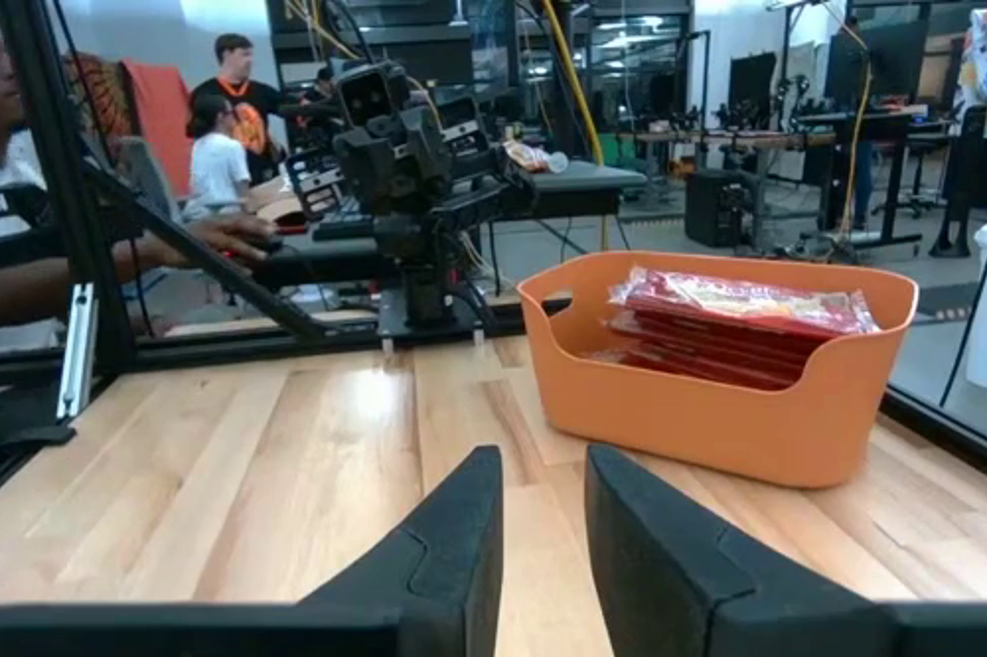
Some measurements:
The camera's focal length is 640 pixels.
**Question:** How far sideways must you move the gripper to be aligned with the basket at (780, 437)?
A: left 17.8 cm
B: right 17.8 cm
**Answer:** B

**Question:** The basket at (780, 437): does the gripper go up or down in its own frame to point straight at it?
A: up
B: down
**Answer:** B

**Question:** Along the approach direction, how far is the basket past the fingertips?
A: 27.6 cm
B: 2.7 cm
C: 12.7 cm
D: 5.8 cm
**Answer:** A

